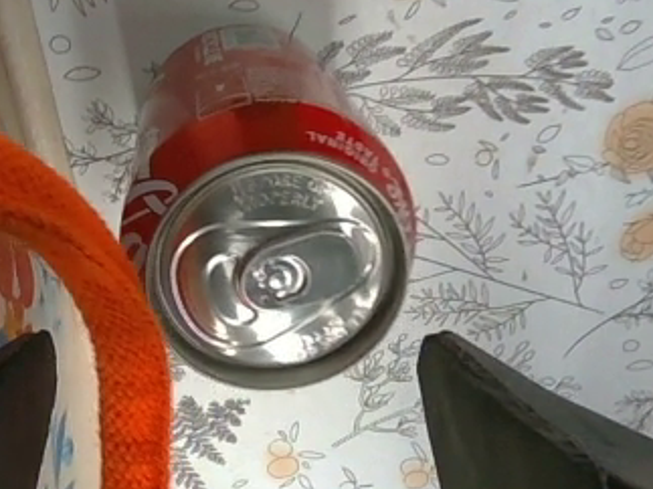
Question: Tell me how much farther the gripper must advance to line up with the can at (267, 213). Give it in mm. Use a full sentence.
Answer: For the fingertips to be even with the can at (267, 213), the arm must advance 25 millimetres.

